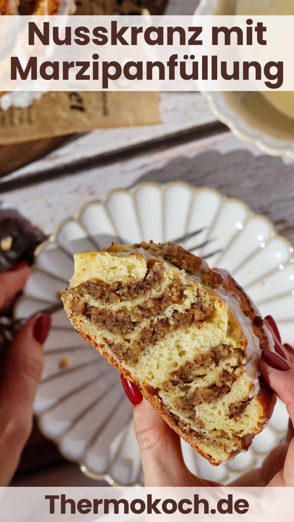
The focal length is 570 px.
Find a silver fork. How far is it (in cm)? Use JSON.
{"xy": [199, 244], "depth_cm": 39.9}
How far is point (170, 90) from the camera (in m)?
0.412
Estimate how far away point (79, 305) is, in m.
0.279
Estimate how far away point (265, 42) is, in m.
0.380
